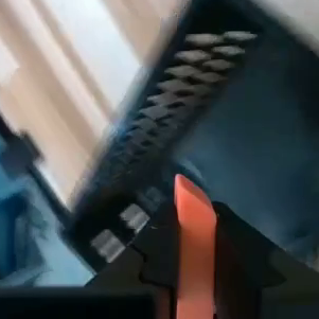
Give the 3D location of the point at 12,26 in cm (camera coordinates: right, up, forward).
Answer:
(-9.3, 8.5, 21.7)

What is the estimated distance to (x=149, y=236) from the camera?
0.261 ft

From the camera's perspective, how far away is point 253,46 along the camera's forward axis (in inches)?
5.35

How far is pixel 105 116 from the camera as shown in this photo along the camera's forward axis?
0.680 ft

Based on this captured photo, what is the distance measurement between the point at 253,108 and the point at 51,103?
138 millimetres

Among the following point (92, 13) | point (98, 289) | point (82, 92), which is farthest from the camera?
point (82, 92)

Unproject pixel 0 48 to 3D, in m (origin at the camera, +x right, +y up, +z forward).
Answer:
(-0.108, 0.076, 0.233)

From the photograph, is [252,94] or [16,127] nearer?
[252,94]

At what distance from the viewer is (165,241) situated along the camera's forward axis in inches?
3.02

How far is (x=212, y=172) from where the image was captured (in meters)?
0.175

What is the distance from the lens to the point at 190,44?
4.49 inches

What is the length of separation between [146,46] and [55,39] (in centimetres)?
6.5

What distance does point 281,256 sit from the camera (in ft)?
0.231

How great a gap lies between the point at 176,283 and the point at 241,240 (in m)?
0.018

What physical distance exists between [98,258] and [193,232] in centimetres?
11.7

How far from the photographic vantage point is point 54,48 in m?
0.205

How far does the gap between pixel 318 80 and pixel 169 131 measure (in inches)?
2.62

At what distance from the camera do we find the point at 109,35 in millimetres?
180

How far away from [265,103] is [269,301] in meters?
0.106

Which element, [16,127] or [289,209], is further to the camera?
[16,127]

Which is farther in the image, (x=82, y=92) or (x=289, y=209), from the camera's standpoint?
(x=82, y=92)

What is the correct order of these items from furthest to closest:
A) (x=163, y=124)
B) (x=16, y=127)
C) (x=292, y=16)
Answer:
(x=16, y=127) > (x=163, y=124) > (x=292, y=16)

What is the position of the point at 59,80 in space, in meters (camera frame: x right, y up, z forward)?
(-0.062, 0.050, 0.215)
